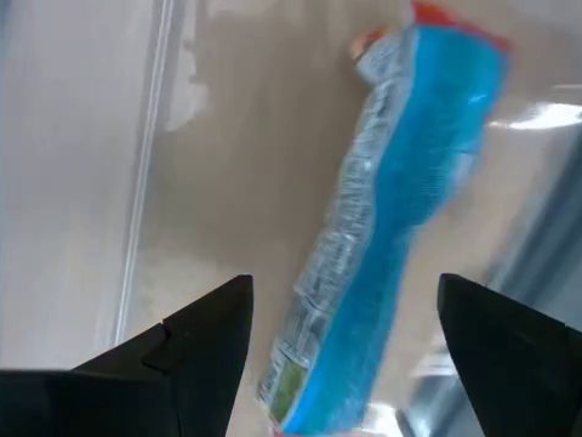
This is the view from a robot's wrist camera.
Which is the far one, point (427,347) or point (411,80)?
point (427,347)
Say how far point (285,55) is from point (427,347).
approx. 4.5 in
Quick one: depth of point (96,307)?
approx. 4.7 in
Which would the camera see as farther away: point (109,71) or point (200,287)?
point (200,287)
